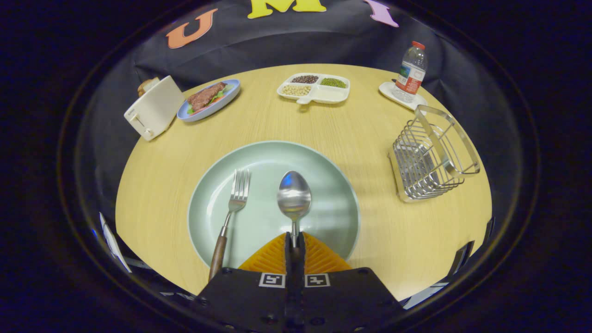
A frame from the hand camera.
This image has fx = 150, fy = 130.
- foreground pick, pixel [292, 113] vs the pale green plate seen at [333, 204]: pale green plate seen at [333, 204]
- more remote of the fork seen at [237, 196] and pixel [373, 145]: pixel [373, 145]
- camera range to the spoon seen at [293, 196] (centimetres): 16
- depth of pixel [239, 144] (centimetres): 23
- larger camera distance pixel [200, 186] or pixel [277, 132]: pixel [277, 132]
- distance the spoon seen at [293, 196] to the pale green plate seen at [333, 204] (centimetres): 4
- nearer to lens (pixel [186, 165] / pixel [375, 76]): pixel [186, 165]
- Euclidean distance the fork seen at [237, 196] to pixel [200, 186] (centimetres): 5
